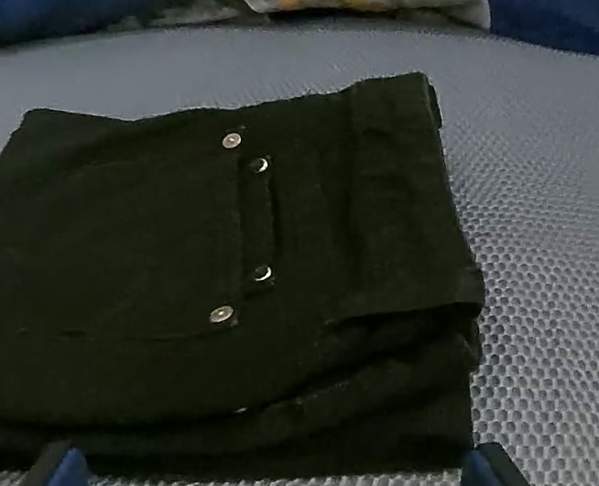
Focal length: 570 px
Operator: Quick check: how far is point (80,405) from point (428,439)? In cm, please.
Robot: That's roughly 12.9 cm.
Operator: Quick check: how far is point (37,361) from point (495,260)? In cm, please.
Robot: That's roughly 21.8 cm.
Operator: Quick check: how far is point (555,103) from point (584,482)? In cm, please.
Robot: That's roughly 28.2 cm.
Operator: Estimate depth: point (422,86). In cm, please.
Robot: The camera is 26.2 cm from point (422,86).
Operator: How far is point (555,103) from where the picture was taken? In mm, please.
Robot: Roughly 376 mm from the viewpoint.
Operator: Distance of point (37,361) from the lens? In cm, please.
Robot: Estimated at 21.4 cm.
